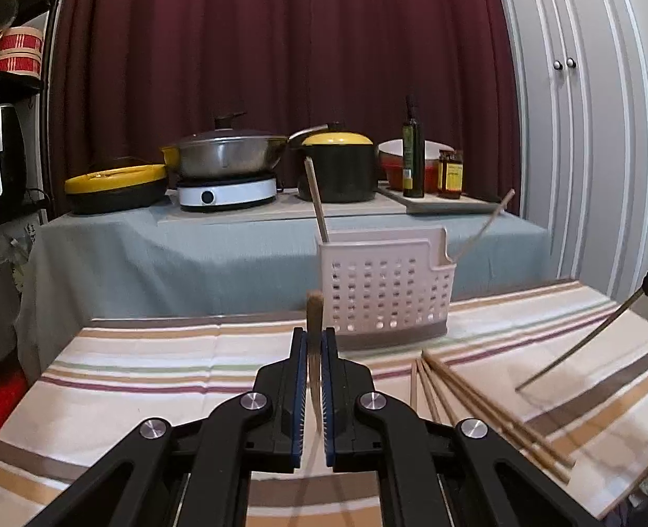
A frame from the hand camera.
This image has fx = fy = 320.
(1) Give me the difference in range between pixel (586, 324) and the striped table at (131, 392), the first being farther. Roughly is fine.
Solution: Pixel (586, 324) is farther from the camera than the striped table at (131, 392) by 10 centimetres.
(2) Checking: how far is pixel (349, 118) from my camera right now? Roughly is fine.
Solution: In this image, the depth of pixel (349, 118) is roughly 106 centimetres.
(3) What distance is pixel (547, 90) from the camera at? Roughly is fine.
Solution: Seen from the camera, pixel (547, 90) lies at a depth of 86 centimetres.
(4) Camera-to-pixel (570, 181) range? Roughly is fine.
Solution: Pixel (570, 181) sits 86 centimetres from the camera.
